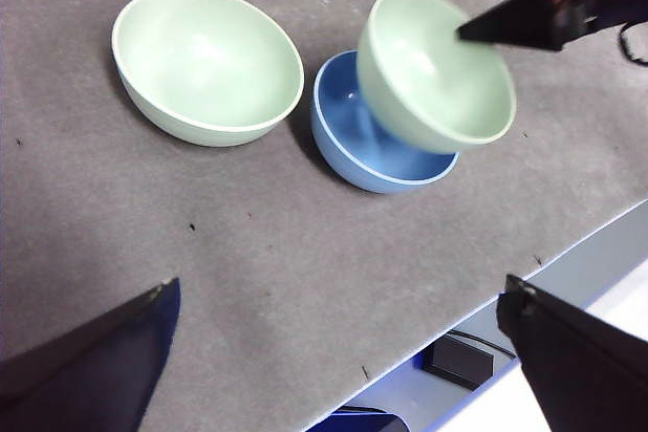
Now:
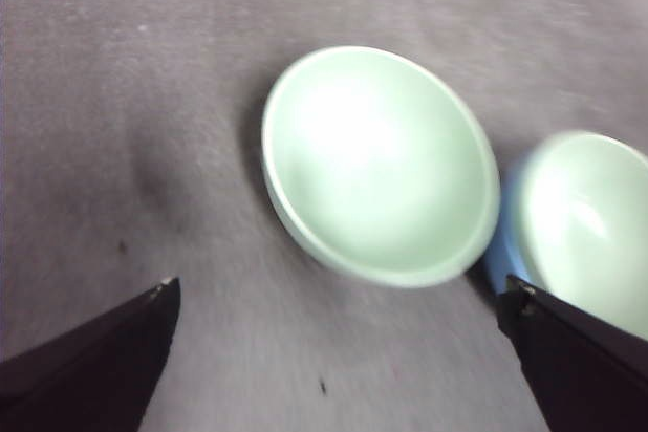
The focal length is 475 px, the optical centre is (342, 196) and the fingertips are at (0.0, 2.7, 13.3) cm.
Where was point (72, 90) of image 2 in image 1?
out of view
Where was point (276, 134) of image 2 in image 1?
[124, 52]
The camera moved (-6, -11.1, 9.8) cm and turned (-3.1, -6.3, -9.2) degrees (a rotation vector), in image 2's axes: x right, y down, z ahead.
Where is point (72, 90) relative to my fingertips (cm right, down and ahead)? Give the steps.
Match in image 1: out of view, so can't triangulate
Depth by eye ~ 26.2 cm
Right of the camera ~ -14.7 cm
Down from the camera ~ -5.8 cm
Offset = (right, down, depth) - fingertips = (-14.7, -5.8, 26.2) - (0.0, 2.7, 13.3) = (-14.7, -8.5, 12.9) cm
Between the fingers? no
